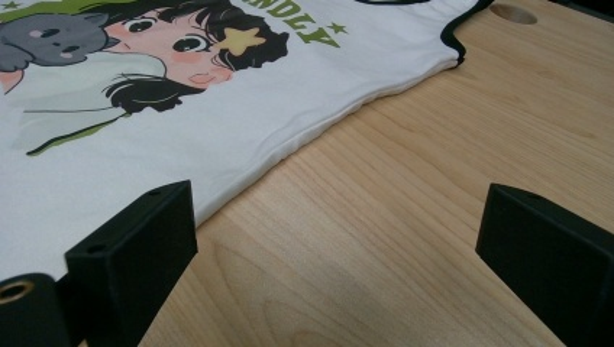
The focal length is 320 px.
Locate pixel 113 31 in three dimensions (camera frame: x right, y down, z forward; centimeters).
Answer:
(-13.6, -10.0, 22.0)

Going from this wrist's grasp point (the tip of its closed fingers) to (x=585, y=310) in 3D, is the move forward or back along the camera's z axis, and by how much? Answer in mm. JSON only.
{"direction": "back", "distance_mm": 50}

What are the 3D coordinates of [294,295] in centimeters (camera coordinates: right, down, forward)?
(-0.4, 4.6, 11.8)

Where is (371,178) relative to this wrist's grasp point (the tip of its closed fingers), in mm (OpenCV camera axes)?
(24, -4, 48)

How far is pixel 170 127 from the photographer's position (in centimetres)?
16.5

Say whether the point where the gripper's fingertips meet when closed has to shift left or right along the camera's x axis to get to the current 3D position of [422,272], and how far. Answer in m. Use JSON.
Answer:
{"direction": "right", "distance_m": 0.039}

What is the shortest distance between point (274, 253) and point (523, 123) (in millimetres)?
188

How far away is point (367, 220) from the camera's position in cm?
14.4

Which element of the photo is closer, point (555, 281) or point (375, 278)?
point (555, 281)

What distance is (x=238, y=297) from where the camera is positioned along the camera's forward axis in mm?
115

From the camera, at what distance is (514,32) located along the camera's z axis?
11.90 inches

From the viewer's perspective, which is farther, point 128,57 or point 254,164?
point 128,57

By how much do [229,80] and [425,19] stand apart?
19.9cm

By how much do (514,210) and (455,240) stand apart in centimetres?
6.7

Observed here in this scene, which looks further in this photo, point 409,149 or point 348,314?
point 409,149

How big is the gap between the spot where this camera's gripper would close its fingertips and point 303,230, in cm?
3.2

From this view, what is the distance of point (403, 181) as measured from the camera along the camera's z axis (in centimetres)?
16.2

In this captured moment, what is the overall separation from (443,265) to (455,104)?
0.407ft

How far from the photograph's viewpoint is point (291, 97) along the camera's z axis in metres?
0.188

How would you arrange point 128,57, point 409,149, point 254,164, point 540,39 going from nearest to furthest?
point 254,164 → point 409,149 → point 128,57 → point 540,39

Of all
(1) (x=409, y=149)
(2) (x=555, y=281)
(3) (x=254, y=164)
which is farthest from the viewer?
(1) (x=409, y=149)

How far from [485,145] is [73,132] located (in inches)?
8.92

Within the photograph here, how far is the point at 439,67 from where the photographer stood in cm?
22.8

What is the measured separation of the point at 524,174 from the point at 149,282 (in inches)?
7.54

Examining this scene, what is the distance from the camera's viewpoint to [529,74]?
0.829 feet

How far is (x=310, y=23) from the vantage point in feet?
0.808

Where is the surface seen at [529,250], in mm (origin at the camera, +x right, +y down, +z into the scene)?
(54, 19, 76)
